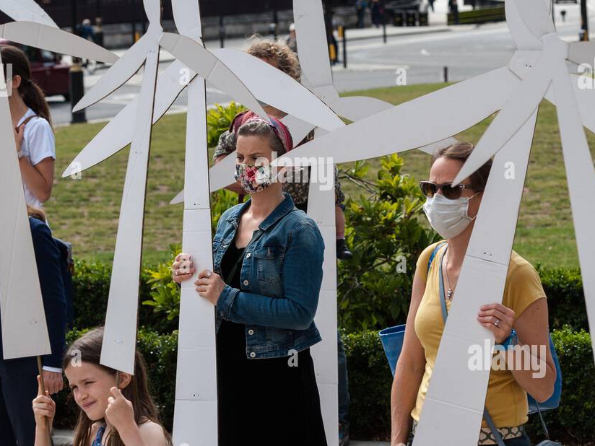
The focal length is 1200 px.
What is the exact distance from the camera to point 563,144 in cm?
320

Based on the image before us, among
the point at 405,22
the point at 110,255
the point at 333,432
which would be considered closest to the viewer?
the point at 333,432

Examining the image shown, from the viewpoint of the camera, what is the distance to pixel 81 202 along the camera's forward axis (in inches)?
502

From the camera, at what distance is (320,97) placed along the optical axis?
447 cm

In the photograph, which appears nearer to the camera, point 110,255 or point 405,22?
point 110,255

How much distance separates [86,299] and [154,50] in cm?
392

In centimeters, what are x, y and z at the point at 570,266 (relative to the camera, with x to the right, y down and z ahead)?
(202, 32, 887)

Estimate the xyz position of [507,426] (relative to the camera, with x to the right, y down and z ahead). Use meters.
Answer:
(0.64, 0.62, 3.69)

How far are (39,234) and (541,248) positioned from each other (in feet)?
20.1

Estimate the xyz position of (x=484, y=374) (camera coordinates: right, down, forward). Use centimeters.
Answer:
(49, 40, 317)

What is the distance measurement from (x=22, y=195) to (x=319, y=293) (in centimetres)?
108

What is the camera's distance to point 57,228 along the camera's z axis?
37.7ft

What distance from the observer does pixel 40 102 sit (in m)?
5.42

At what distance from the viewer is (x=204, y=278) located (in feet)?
12.3

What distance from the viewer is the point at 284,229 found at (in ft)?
13.1

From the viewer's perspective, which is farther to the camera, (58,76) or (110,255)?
(58,76)

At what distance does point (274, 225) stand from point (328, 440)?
91 cm

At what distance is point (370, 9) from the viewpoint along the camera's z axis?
57.7m

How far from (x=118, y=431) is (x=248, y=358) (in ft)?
2.04

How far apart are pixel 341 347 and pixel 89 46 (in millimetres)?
2105

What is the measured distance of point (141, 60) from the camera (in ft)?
13.0

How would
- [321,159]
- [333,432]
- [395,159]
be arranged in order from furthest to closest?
1. [395,159]
2. [333,432]
3. [321,159]

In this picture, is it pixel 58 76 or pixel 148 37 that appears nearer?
pixel 148 37
